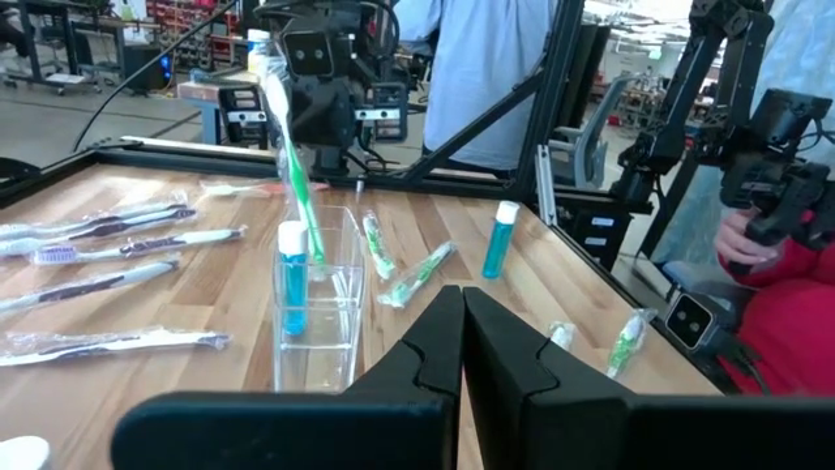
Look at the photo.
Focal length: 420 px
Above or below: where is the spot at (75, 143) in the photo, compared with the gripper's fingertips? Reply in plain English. The spot at (75, 143) appears above the gripper's fingertips in the photo.
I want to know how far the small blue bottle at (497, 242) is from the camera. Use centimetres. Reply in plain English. 53.3 centimetres.
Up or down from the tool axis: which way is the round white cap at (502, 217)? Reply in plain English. For pointing at the round white cap at (502, 217), the required vertical shift in the end effector's frame is down.
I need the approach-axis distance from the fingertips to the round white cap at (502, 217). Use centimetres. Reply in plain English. Roughly 40.7 centimetres ahead of the tips.
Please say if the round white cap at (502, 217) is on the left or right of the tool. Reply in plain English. That's right.
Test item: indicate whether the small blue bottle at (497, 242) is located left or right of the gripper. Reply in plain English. Right, judging by the image.
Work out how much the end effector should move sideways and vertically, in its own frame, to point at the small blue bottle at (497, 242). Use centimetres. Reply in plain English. Go 8.6 centimetres to the right and 13.1 centimetres down.
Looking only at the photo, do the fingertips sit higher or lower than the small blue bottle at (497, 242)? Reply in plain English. In the photo, the fingertips appear lower than the small blue bottle at (497, 242).
